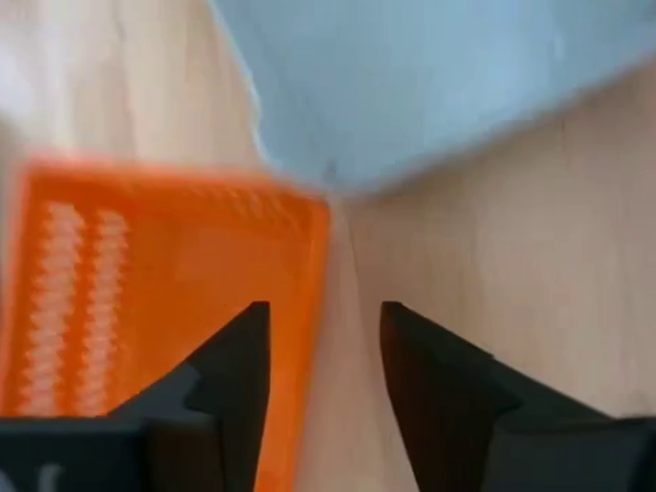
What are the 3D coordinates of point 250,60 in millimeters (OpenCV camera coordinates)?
(-32, -77, 181)

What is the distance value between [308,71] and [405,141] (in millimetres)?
48

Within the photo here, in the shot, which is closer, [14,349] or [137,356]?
[14,349]

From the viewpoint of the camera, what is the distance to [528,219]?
6.24 inches

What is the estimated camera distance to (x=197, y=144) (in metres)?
0.186

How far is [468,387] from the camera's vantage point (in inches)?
2.68

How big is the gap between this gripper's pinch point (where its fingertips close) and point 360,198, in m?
0.072

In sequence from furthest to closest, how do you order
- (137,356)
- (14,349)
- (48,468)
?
(137,356) → (14,349) → (48,468)

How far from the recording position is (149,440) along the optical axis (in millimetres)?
33

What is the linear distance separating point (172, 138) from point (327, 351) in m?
0.112

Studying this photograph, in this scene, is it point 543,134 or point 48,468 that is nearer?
point 48,468

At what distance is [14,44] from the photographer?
0.210 m

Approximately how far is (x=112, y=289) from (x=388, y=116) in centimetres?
13.4

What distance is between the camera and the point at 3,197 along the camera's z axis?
20.9 cm

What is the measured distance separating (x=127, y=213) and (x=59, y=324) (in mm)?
52

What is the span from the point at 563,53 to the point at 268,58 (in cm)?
10.8

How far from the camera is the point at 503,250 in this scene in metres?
0.160

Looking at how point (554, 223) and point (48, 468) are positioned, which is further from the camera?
point (554, 223)

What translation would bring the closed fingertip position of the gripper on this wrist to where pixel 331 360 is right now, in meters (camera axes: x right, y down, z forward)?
(-0.001, 0.026, 0.063)

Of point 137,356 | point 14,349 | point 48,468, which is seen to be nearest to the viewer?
point 48,468

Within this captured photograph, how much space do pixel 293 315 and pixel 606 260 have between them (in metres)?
0.111

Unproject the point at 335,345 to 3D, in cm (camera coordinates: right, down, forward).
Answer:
(0.3, 3.8, 17.2)

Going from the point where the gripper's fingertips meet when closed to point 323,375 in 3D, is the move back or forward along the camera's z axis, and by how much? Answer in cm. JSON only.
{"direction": "forward", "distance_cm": 6.3}

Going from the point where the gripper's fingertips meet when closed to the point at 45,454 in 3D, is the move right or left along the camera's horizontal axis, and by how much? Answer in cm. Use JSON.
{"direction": "left", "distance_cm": 2.4}

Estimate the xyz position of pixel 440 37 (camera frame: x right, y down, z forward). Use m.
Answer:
(0.041, -0.077, 0.165)

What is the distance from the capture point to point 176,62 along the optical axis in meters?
0.189

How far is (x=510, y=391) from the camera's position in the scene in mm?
64
